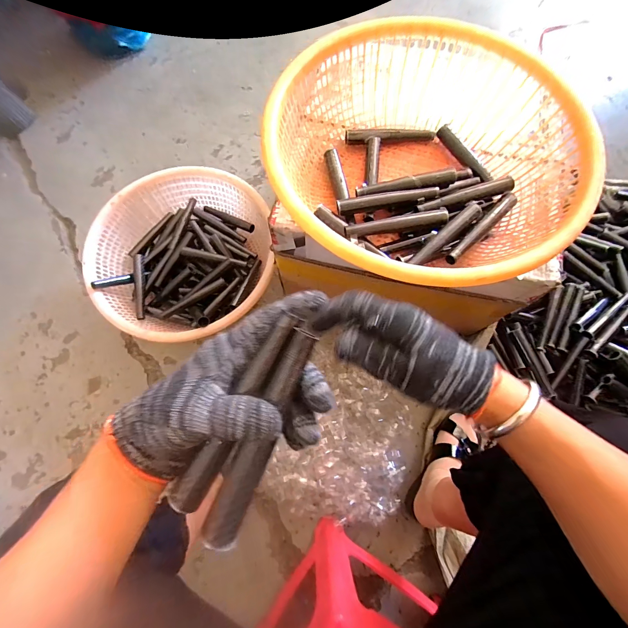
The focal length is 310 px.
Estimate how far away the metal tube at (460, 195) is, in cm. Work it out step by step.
Edge pixels: (416, 208), (514, 183)
Actual span ≈ 14.8 cm
Span in pixels = sqrt((514 - 416)^2 + (208 - 183)^2) = 101 px
Distance = focal length * actual span / span in pixels = 310 * 14.8 / 101 = 45.4 cm
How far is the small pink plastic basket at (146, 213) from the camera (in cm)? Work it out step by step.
Edge pixels: (81, 255), (274, 255)
Actual span ≈ 45.6 cm
Span in pixels = 274 - 81 = 193 px
Distance = focal length * actual span / span in pixels = 310 * 45.6 / 193 = 73.2 cm
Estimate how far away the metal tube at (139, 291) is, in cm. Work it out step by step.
Edge pixels: (137, 253), (140, 320)
Actual span ≈ 14.8 cm
Span in pixels = sqrt((140 - 137)^2 + (320 - 253)^2) = 67 px
Distance = focal length * actual span / span in pixels = 310 * 14.8 / 67 = 68.5 cm
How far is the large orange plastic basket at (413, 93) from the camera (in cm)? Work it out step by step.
Edge pixels: (261, 152), (605, 152)
Actual span ≈ 48.5 cm
Span in pixels = 605 - 261 = 344 px
Distance = focal length * actual span / span in pixels = 310 * 48.5 / 344 = 43.7 cm
